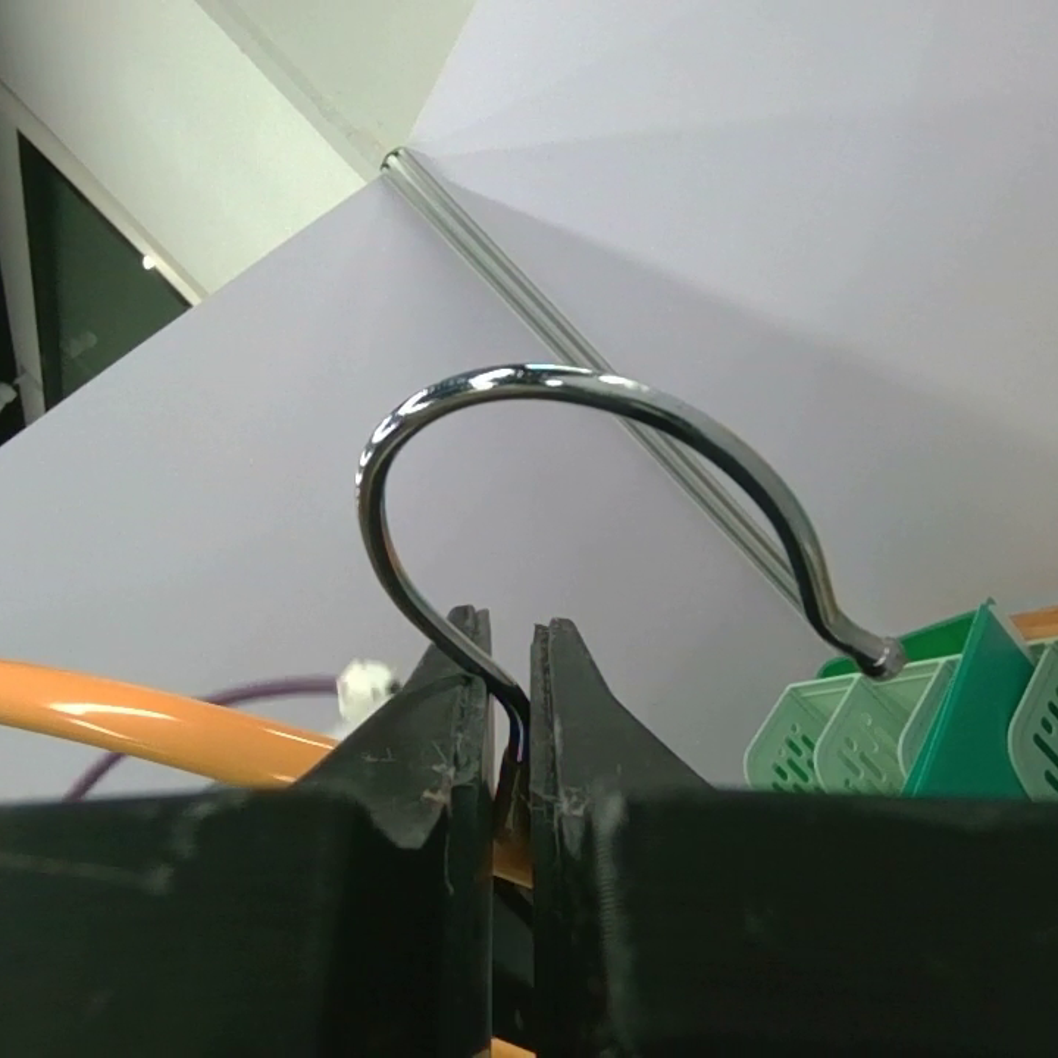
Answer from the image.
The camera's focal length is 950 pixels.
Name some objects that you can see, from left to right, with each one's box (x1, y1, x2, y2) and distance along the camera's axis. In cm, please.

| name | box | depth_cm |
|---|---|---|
| light green plastic basket | [744, 676, 861, 791] | 74.2 |
| light green plastic basket | [814, 658, 957, 795] | 67.3 |

